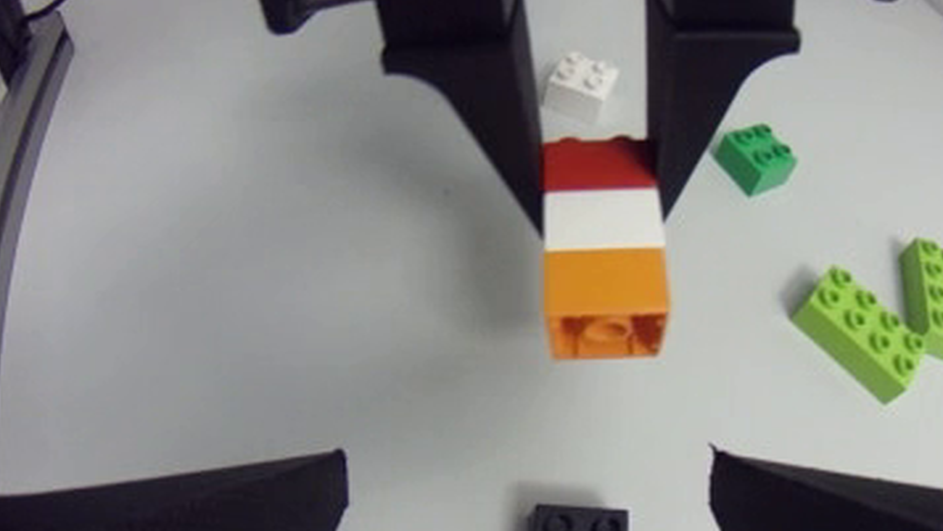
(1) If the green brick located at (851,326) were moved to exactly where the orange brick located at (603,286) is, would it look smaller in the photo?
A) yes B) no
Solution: B
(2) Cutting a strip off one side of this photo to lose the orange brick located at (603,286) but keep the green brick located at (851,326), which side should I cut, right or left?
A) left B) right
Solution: A
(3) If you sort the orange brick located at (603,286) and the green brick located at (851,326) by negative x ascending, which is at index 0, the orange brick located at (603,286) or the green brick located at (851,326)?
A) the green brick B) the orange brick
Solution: A
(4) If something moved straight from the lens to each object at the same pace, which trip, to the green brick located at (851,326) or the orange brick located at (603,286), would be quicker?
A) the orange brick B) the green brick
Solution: A
